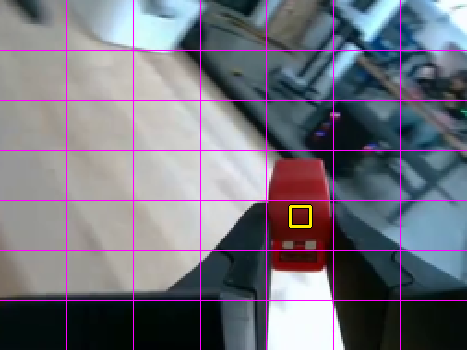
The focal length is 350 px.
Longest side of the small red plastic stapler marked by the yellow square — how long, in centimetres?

3.6 centimeters, roughly.

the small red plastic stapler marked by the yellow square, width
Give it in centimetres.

1.7 centimeters, roughly.

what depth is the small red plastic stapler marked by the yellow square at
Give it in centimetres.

It's roughly 9.5 centimeters from the lens.

